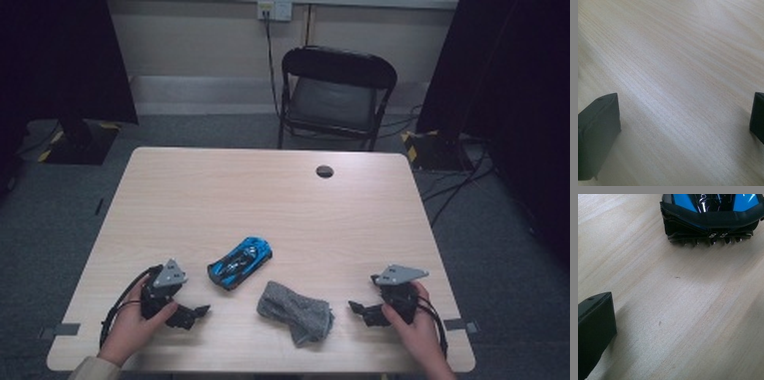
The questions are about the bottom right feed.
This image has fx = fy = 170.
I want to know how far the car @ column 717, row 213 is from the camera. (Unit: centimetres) roughly 9.4 centimetres
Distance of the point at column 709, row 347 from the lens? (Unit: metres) roughly 0.093 metres
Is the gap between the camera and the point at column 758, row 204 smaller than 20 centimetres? yes
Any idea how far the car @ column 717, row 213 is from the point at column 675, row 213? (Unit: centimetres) roughly 2.4 centimetres
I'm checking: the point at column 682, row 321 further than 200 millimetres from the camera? no
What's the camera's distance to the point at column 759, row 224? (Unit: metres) roughly 0.132 metres
